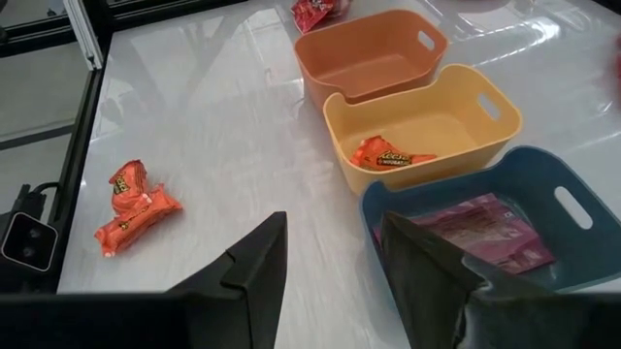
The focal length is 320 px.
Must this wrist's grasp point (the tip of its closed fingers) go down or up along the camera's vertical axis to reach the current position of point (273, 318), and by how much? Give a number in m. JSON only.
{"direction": "down", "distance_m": 0.018}

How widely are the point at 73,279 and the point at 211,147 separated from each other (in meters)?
0.176

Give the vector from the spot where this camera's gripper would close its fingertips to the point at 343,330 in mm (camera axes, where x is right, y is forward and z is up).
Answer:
(15, 122, -96)

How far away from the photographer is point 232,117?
38.2 centimetres

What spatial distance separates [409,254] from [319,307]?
0.178m

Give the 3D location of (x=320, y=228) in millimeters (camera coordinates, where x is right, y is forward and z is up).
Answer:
(10, 283, -48)

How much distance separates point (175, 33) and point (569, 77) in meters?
0.562

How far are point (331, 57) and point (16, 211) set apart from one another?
0.350m

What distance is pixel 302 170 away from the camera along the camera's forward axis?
1.061ft

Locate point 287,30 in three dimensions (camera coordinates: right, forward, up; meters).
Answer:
(-0.034, 0.489, 0.224)

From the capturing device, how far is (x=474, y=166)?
262 millimetres

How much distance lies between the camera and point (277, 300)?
8.4 centimetres

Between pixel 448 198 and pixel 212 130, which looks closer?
pixel 448 198

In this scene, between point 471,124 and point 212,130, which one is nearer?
point 471,124

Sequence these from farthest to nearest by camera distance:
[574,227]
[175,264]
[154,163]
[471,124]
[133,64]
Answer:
[133,64]
[154,163]
[471,124]
[175,264]
[574,227]

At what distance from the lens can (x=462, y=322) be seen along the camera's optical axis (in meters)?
0.063

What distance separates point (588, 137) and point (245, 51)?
16.90 inches

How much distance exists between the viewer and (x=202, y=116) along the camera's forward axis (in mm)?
389

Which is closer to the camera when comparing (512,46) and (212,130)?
(212,130)

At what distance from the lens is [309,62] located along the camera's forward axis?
0.383 meters

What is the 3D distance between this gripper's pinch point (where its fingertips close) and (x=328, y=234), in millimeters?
173

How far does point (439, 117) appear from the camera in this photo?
1.106ft

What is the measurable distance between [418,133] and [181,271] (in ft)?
0.868

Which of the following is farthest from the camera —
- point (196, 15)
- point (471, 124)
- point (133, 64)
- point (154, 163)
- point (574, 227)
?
point (196, 15)

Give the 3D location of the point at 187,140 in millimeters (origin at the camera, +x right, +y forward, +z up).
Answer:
(-141, 367, 40)

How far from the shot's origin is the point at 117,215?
0.289 meters

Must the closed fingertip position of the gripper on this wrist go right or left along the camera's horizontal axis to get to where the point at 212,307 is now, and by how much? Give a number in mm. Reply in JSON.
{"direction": "left", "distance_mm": 23}
